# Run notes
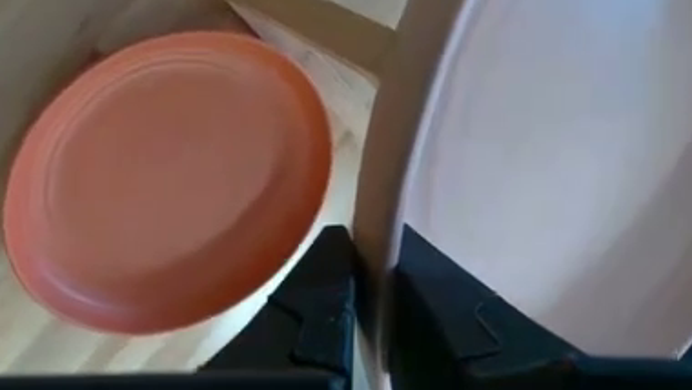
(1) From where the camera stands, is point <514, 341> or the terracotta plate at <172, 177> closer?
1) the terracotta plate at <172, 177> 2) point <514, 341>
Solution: 2)
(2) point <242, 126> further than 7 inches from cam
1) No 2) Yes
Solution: 2)
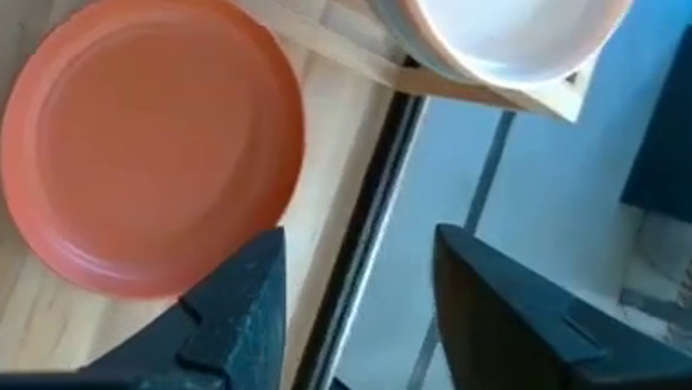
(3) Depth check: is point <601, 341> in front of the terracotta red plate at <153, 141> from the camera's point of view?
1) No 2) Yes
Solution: 2)
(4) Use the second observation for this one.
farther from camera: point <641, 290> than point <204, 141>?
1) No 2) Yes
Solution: 2)
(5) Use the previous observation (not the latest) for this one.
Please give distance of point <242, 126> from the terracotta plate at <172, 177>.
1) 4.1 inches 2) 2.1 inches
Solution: 2)
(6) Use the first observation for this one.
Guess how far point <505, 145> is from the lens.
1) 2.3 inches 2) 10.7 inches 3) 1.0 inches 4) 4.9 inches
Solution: 4)
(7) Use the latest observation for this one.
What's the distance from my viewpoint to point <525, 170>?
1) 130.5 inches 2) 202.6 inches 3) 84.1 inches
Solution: 3)
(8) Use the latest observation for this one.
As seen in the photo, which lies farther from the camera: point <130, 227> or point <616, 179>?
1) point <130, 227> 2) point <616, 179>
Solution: 2)
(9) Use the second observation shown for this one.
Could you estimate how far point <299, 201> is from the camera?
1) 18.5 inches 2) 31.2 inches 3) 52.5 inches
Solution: 1)
